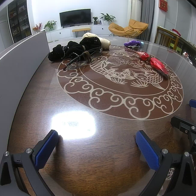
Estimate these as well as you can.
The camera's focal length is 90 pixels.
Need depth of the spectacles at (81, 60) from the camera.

Depth: 0.235 metres.

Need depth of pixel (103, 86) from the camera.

Depth: 0.172 metres.

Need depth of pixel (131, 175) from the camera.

Depth: 0.077 metres.

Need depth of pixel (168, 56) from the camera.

Depth: 0.340 metres.

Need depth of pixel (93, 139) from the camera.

Depth: 0.111 metres.

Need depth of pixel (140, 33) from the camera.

Depth: 1.535 metres.

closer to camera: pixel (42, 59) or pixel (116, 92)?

Going with pixel (116, 92).

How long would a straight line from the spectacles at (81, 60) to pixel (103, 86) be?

Best guess: 0.115 metres.

